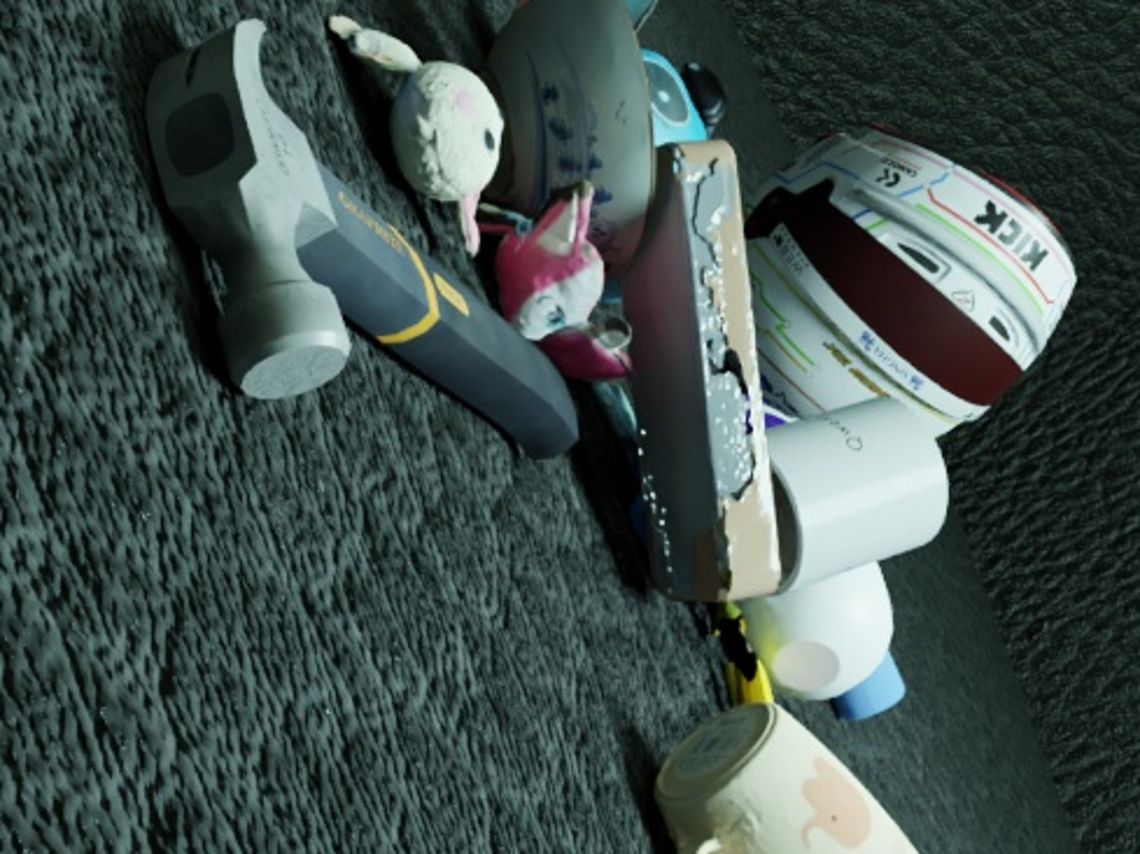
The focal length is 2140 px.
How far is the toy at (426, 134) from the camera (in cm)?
90.3
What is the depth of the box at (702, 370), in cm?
103.8
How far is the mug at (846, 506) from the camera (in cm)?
112.9
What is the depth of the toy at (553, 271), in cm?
97.1
